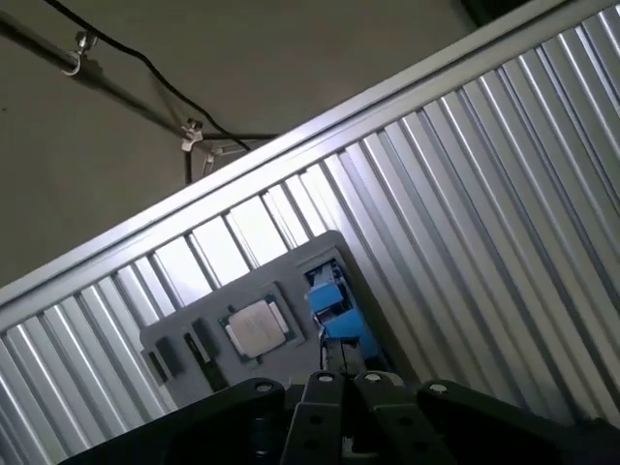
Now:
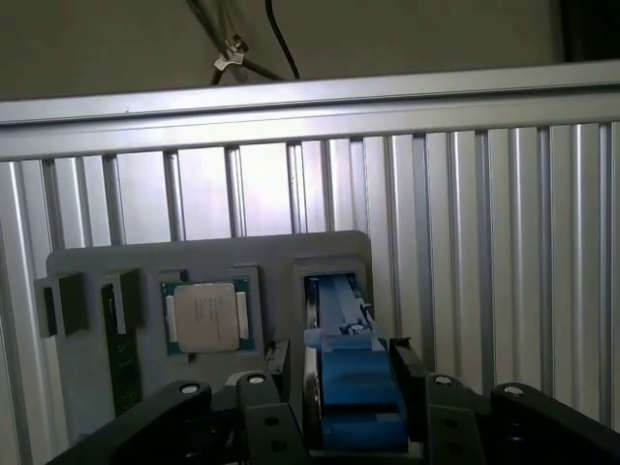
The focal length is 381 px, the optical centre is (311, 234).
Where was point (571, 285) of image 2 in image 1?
[488, 201]
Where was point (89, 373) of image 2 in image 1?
[197, 400]
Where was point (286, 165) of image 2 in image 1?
[264, 208]
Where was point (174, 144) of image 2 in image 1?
[187, 229]
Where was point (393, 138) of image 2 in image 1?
[327, 159]
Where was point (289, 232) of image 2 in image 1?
[285, 250]
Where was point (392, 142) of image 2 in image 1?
[326, 163]
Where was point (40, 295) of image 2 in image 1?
[148, 359]
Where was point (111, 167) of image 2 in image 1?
[154, 260]
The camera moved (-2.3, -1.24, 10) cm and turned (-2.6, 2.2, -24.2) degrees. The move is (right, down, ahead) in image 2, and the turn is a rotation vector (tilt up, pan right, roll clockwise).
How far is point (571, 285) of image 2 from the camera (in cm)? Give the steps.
Same point in image 1: (488, 201)
Lens distortion: small
Without the rotation = (488, 201) rotated by (2.6, -2.2, 24.2) degrees = (473, 256)
Shift in x = 473 − 571 = -98 px
Pixels from centre = 473 − 311 = 162 px
Depth = (focal length × move right − pixels from centre × move ahead) ÷ shift = (381 × (-2.3) − 162 × 10) ÷ (-98) = (-876.3 − 1620) ÷ (-98) = -2496.3 ÷ (-98) = 25.5 cm
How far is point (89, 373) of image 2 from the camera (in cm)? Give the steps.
Same point in image 1: (197, 400)
Lens distortion: small
Without the rotation = (197, 400) rotated by (2.6, -2.2, 24.2) degrees = (128, 319)
Shift in y = 319 − 373 = -54 px
Pixels from centre = 319 − 234 = 85 px
Depth = (focal length × move down − pixels from centre × move ahead) ÷ shift = (381 × (-1.24) − 85 × 10) ÷ (-54) = (-472.44 − 850) ÷ (-54) = -1322.44 ÷ (-54) = 24.5 cm
